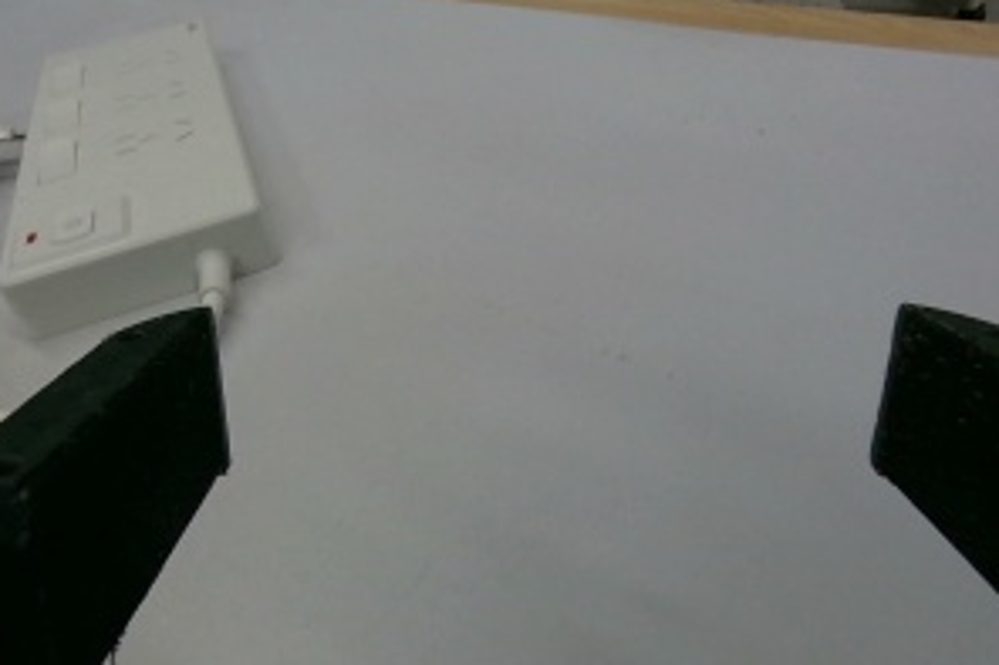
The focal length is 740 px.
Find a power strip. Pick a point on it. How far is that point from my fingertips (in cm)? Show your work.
Where the fingertips would meet: pixel (542, 329), depth ≈ 11.2 cm
Power strip: pixel (136, 190), depth ≈ 26.6 cm
Ahead = object depth − fingertip depth = 26.6 − 11.2 = 15.4 cm
Right of the fingertips ≈ -13.5 cm
Down from the fingertips ≈ -4.1 cm
Straight-line distance = √(ahead² + right² + down²) = √(15.4² + (-13.5)² + (-4.1)²) = 20.9 cm
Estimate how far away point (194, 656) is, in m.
0.158
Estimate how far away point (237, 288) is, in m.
0.257
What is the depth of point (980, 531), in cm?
8.1
